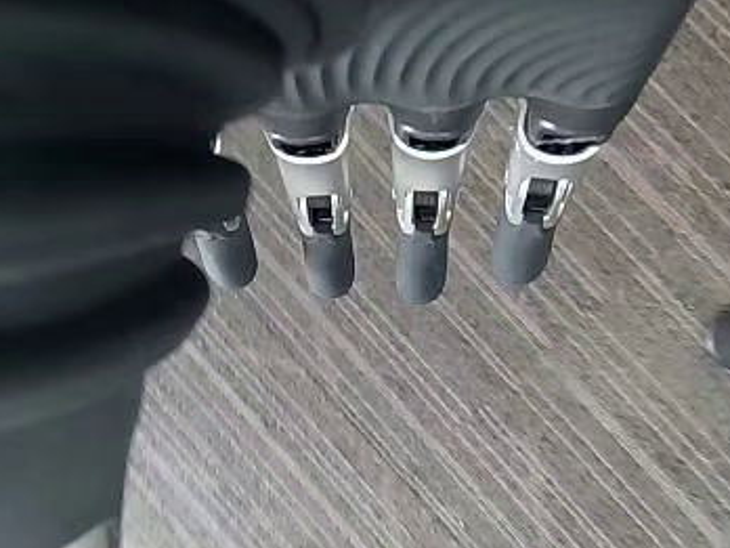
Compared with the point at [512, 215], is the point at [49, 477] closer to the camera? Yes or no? Yes
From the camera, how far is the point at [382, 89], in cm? 9.9
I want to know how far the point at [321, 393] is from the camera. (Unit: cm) 66.9
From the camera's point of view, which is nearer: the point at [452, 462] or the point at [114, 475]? point at [114, 475]
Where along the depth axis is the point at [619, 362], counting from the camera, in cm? 57.7
